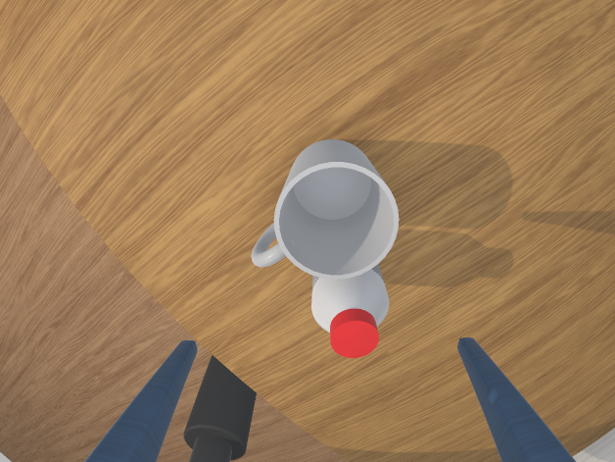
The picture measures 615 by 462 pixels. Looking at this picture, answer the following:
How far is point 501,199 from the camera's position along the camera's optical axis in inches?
11.65

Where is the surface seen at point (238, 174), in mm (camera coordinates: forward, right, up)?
(299, -60, 49)

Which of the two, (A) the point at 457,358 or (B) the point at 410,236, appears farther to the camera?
(A) the point at 457,358

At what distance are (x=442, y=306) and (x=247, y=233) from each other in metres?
0.208

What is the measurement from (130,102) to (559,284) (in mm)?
482

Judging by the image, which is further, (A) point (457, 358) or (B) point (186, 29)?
(A) point (457, 358)

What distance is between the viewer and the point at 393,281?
1.086 feet

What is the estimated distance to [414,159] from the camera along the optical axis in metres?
0.287

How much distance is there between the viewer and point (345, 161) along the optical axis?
0.627ft

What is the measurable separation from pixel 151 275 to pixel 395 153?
0.871 feet

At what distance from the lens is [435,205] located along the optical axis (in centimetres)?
30.1

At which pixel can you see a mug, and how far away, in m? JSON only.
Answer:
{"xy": [331, 214], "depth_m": 0.304}

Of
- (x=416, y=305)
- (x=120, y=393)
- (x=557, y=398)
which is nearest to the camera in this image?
(x=416, y=305)

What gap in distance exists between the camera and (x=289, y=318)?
35.1 centimetres

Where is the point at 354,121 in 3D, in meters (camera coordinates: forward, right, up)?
(0.278, 0.038, 0.090)

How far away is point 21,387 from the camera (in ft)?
5.519

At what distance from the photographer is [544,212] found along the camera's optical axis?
0.977ft

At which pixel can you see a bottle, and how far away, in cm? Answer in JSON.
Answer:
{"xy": [351, 311], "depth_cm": 21.2}

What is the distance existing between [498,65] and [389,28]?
102 mm
